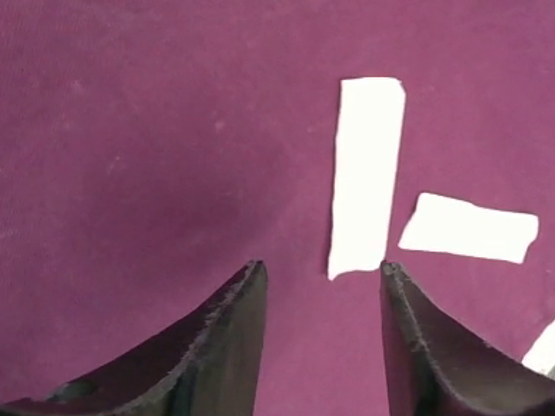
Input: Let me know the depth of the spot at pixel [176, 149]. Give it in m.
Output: 0.155
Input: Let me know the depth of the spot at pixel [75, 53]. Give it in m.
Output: 0.135
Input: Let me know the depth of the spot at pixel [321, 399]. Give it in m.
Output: 0.221
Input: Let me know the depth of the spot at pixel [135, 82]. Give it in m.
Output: 0.143
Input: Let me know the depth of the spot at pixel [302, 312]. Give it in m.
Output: 0.199
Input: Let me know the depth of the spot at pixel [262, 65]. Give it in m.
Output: 0.155
